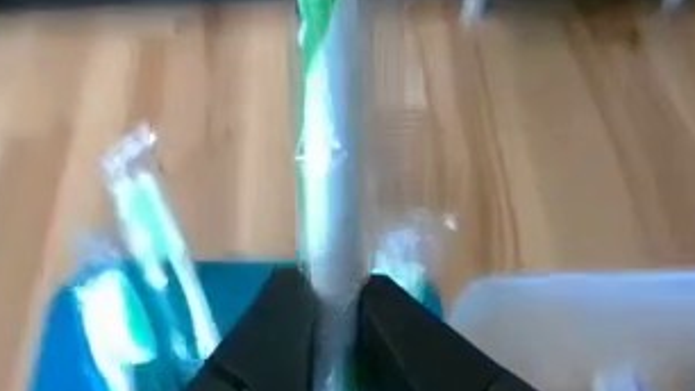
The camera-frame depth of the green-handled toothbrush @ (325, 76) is 9 cm.
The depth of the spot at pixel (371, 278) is 10 cm.
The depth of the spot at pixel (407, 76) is 39 cm.
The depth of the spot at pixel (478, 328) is 25 cm.
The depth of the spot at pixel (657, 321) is 27 cm.
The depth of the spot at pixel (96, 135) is 36 cm.
